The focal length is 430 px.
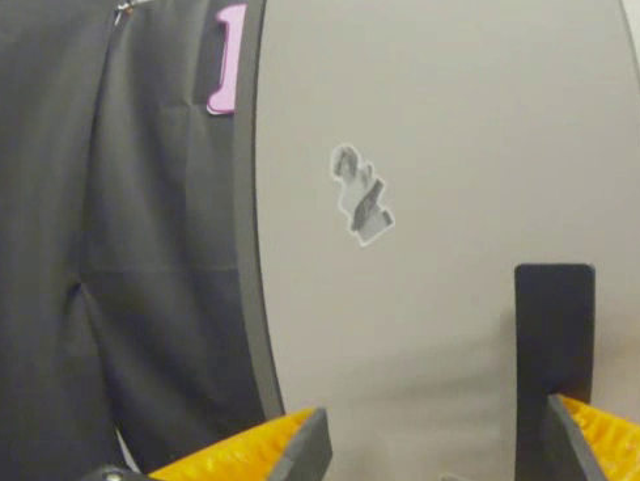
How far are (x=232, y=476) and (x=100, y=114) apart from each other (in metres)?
1.152

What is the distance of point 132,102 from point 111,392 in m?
0.839

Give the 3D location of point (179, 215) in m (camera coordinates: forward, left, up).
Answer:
(0.943, 0.332, 0.058)

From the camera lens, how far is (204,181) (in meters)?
0.942

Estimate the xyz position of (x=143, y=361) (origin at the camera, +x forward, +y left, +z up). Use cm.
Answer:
(94.0, 45.5, -33.6)

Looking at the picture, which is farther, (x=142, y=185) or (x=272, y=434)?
(x=142, y=185)

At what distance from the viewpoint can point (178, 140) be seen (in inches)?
37.76

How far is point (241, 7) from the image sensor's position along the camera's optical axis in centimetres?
96.2

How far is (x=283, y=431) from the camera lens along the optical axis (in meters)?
0.138

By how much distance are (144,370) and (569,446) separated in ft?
3.393

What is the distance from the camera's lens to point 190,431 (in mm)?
943

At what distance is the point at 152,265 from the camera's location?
94.2 cm

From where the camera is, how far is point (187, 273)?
934 mm

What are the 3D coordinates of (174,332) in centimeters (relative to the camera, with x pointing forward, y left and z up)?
(93.4, 35.4, -24.5)

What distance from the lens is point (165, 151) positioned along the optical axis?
96.2 cm

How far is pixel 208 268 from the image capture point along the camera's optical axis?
3.047 feet

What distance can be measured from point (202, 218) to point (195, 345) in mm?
329

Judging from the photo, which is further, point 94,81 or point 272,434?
point 94,81

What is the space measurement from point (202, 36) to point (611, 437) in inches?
47.07

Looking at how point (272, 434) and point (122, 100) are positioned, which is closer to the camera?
point (272, 434)

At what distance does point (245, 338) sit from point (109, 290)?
0.374 m
